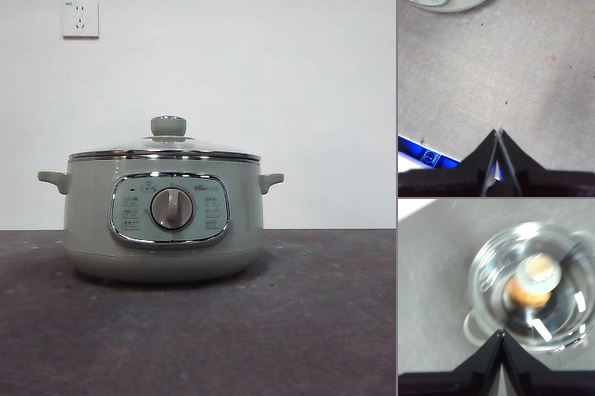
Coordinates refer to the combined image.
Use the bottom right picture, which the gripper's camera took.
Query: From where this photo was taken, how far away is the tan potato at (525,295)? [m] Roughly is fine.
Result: 0.33 m.
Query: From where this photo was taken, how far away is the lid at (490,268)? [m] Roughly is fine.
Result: 0.37 m.
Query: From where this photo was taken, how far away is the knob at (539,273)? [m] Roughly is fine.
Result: 0.28 m.
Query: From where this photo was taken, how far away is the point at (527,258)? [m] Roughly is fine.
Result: 0.29 m.
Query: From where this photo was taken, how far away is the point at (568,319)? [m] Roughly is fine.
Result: 0.38 m.
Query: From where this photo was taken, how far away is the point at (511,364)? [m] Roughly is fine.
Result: 0.08 m.
